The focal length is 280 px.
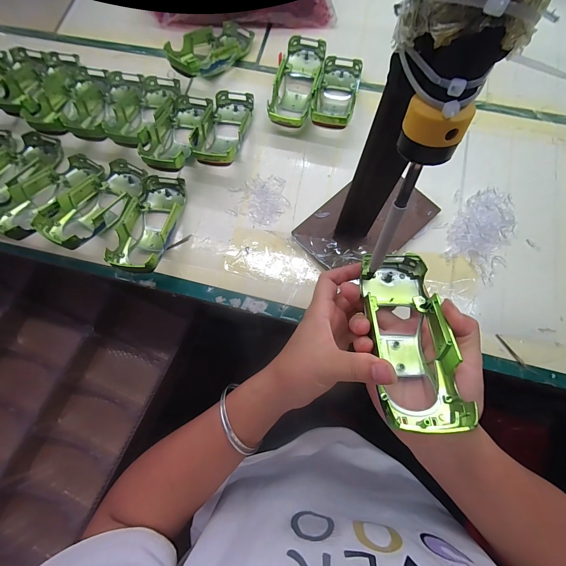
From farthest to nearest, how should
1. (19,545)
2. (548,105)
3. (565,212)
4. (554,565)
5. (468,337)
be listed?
(19,545) > (548,105) > (565,212) > (554,565) > (468,337)

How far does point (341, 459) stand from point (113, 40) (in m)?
0.682

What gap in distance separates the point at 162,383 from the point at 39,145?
0.375m

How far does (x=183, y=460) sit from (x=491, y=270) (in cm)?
37.1

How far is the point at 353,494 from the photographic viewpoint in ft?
0.928

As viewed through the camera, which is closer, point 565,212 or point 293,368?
point 293,368

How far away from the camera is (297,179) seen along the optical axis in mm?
362

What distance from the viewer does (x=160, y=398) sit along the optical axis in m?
0.452

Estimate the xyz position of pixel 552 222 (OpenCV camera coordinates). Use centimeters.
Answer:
(31.9, -7.1, 33.6)

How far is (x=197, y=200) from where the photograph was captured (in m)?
0.357

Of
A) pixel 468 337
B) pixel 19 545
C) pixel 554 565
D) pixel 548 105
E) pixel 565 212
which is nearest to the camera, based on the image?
pixel 468 337

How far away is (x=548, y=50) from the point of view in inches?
15.64

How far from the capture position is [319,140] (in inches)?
14.78

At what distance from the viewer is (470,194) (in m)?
0.346

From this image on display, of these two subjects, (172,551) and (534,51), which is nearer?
(172,551)

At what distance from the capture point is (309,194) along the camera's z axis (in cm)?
35.7

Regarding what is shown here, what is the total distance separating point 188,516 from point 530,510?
27.3 centimetres

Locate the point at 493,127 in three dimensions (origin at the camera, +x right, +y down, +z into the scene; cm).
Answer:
(27.0, -20.0, 36.3)

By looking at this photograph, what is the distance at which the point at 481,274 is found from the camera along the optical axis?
322 mm

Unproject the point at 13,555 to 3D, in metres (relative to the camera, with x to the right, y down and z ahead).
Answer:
(-0.403, 0.407, 0.423)

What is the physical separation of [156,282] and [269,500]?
255mm

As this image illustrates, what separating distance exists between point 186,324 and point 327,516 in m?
0.331

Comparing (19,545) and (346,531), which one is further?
(19,545)
